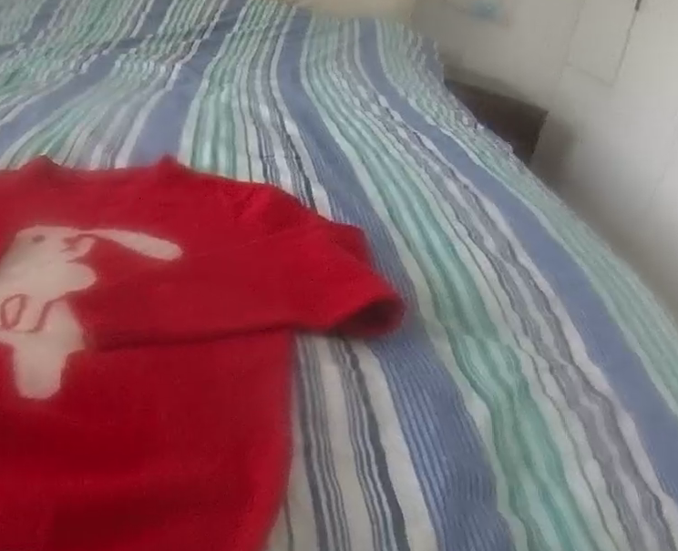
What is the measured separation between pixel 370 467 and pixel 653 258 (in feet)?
4.50

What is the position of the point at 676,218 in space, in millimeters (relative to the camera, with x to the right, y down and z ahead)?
(881, -196, 1284)

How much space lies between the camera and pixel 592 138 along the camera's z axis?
171.2cm

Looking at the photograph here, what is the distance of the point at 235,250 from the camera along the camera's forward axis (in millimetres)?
423

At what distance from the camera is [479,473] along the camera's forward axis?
0.990 ft

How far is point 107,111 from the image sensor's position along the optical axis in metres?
0.71

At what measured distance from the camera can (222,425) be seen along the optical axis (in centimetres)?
27.8

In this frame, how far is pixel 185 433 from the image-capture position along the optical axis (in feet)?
0.87

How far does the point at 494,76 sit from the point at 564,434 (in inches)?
73.08

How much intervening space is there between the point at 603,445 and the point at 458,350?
126 millimetres

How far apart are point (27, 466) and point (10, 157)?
17.24 inches

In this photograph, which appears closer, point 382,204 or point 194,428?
point 194,428

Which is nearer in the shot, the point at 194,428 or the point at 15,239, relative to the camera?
the point at 194,428

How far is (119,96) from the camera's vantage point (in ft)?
2.71

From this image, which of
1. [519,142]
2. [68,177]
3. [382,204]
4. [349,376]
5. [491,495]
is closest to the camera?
[491,495]

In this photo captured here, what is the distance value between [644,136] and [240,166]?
1356 millimetres

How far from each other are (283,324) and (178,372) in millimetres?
81

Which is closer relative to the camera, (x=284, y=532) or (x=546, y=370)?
(x=284, y=532)

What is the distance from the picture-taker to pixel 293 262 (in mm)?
417

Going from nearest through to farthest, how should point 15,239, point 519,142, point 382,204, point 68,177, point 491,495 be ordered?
point 491,495 → point 15,239 → point 68,177 → point 382,204 → point 519,142

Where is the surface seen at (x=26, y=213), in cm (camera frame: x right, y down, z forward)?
(-26.4, -6.5, 43.2)

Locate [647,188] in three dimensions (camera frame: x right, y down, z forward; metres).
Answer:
(0.868, -0.285, 1.415)

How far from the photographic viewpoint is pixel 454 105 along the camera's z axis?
114.6cm
